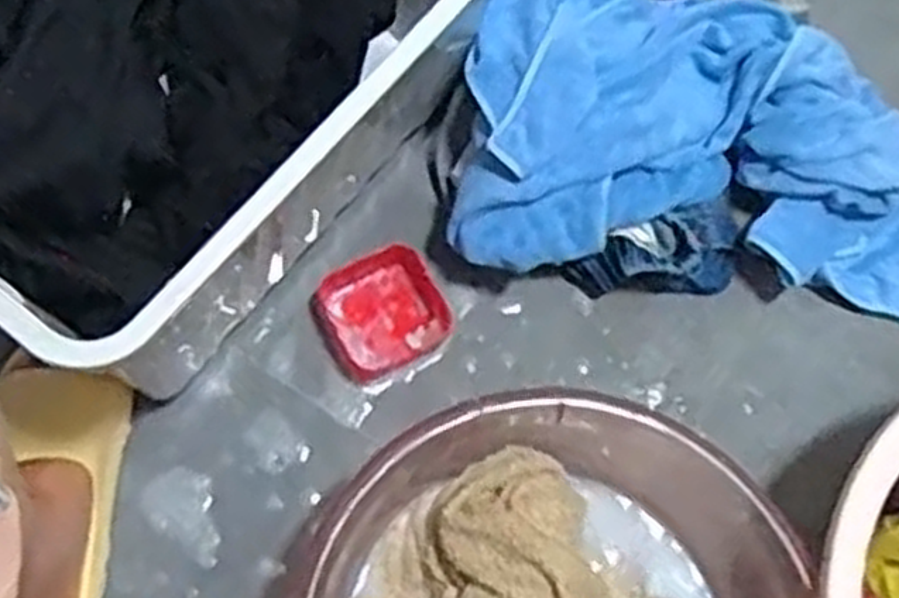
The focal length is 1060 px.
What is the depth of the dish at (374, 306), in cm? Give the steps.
Edges: (326, 345), (439, 288)
Actual span ≈ 10.6 cm
Apparent span = sqrt((439 - 326)^2 + (345 - 288)^2) = 127 px
Distance from the camera = focal length * actual span / apparent span = 1060 * 10.6 / 127 = 88.5 cm
